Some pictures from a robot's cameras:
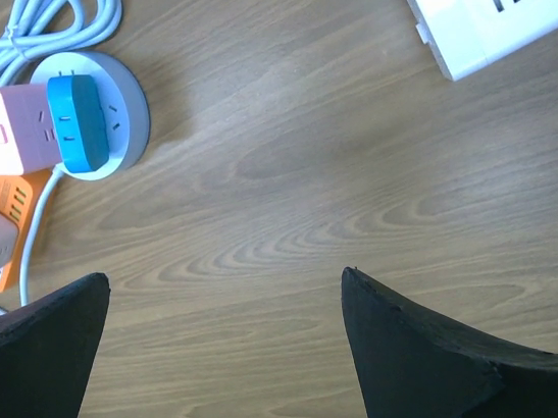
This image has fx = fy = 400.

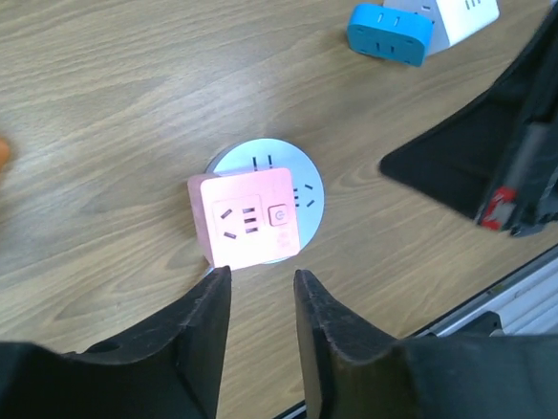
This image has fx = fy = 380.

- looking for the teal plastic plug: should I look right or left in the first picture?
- Left
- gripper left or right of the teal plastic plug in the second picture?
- Left
